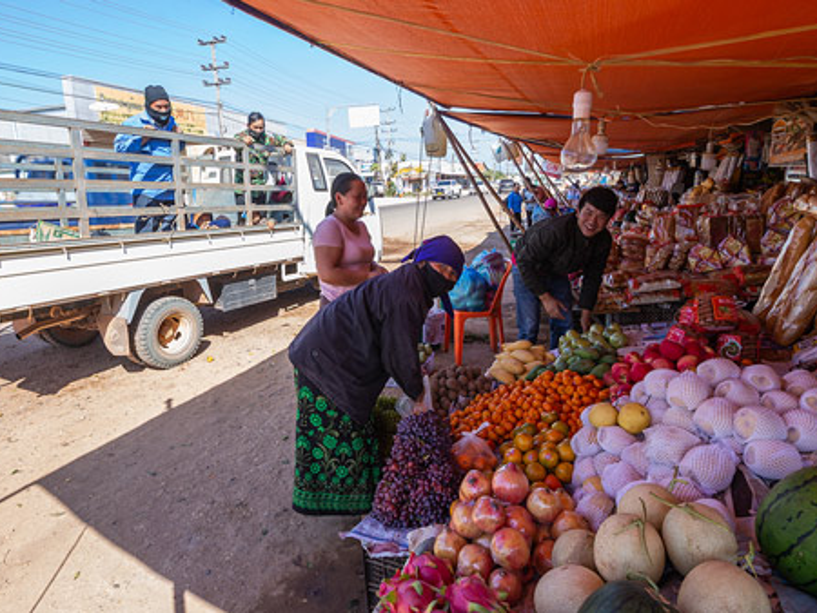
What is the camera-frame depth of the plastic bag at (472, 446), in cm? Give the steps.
Edge pixels: (481, 422), (481, 470)
Actual size parallel to the image plane ≈ 23.5 cm
Apparent size = 470 - 422 = 48 px
Focal length ≈ 530 px
Distance = focal length × actual size / apparent size = 530 × 23.5 / 48 = 259.5 cm
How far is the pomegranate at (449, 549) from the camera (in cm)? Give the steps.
Edge pixels: (435, 538), (459, 553)
Actual size parallel to the image plane ≈ 10.2 cm
Apparent size = √((459 - 435)² + (553 - 538)²) = 28 px
Distance = focal length × actual size / apparent size = 530 × 10.2 / 28 = 193.1 cm
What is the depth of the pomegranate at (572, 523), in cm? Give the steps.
Edge pixels: (551, 528), (587, 521)
Actual size parallel to the image plane ≈ 13.2 cm
Apparent size = √((587 - 551)² + (528 - 521)²) = 37 px
Distance = focal length × actual size / apparent size = 530 × 13.2 / 37 = 189.1 cm
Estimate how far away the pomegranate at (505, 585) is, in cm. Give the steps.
Edge pixels: (502, 568), (502, 602)
Actual size parallel to the image plane ≈ 10.7 cm
Apparent size = 602 - 568 = 34 px
Distance = focal length × actual size / apparent size = 530 × 10.7 / 34 = 166.8 cm
